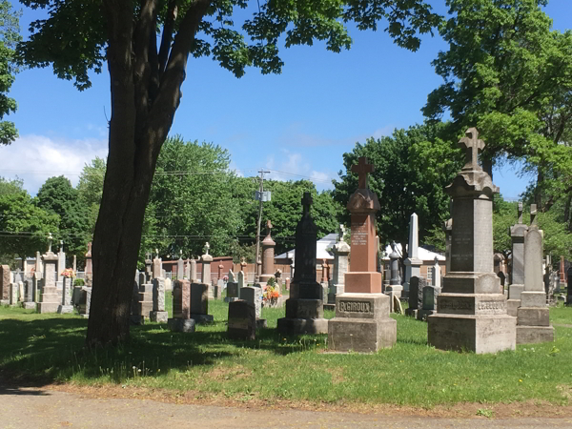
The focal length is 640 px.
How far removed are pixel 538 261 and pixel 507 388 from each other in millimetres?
6667

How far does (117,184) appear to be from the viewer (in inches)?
402

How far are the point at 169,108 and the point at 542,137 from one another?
73.7 ft

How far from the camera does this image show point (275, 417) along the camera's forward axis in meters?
7.16

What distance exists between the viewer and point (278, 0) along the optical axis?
13.1 meters

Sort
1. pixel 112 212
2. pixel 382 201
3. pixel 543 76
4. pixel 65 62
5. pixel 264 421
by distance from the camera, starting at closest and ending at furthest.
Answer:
1. pixel 264 421
2. pixel 112 212
3. pixel 65 62
4. pixel 543 76
5. pixel 382 201

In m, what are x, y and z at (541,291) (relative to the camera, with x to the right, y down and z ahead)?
(5.41, 1.62, 13.44)

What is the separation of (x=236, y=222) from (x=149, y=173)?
51.9 metres

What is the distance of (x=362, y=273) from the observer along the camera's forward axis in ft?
37.6

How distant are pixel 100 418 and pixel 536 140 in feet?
83.1

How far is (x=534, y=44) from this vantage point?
29625mm

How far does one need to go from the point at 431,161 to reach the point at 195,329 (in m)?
18.4

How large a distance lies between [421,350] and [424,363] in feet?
4.49

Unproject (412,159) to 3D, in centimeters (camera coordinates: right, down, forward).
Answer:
(622, -270, 3131)

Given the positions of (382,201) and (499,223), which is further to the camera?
(382,201)

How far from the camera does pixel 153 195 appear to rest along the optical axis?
59.4m

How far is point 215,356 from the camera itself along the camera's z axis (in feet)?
33.4

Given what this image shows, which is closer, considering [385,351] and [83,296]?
[385,351]

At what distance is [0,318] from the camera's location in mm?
18453

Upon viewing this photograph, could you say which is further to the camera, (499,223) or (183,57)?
(499,223)

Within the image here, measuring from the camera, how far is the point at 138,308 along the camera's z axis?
17281 mm

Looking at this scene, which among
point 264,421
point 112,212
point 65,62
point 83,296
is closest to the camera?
point 264,421

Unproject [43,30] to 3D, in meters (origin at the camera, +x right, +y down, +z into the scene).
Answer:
(-4.69, -3.57, 12.30)
